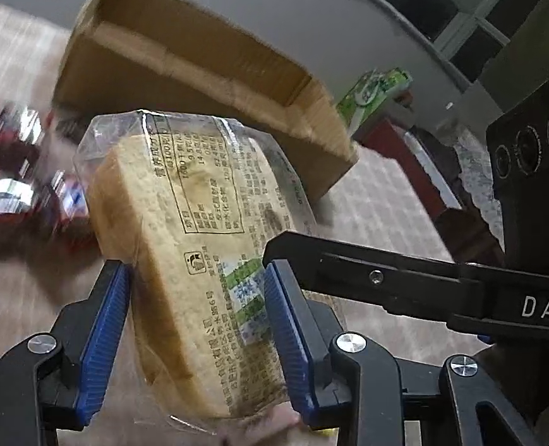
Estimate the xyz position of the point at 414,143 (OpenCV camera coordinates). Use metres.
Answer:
(0.421, -0.219, 1.089)

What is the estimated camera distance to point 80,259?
0.19m

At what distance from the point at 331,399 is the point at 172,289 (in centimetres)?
5.7

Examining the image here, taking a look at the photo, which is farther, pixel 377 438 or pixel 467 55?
pixel 467 55

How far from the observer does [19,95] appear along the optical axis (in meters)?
0.22

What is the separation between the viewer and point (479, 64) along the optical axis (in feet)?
6.87

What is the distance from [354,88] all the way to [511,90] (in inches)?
25.26

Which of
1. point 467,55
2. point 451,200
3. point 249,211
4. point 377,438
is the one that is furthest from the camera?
point 467,55

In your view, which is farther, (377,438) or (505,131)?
(505,131)

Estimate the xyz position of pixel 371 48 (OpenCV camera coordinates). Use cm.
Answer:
(27.8, -45.4, 95.7)

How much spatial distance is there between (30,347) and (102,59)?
0.667ft

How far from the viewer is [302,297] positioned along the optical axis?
0.10 metres

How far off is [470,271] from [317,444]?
16.6 cm

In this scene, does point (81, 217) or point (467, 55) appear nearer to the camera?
point (81, 217)

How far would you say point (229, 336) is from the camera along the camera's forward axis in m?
0.12

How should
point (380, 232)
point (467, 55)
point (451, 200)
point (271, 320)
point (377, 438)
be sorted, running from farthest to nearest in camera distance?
point (467, 55) > point (451, 200) > point (380, 232) > point (271, 320) > point (377, 438)

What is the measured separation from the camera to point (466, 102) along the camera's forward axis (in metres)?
1.22

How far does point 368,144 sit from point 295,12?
1.382ft

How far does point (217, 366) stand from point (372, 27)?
0.99m

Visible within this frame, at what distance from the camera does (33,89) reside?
228 mm

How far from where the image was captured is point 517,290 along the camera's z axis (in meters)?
0.09

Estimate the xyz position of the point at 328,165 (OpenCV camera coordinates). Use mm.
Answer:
(46, -48, 325)

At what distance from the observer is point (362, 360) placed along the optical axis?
0.263 feet
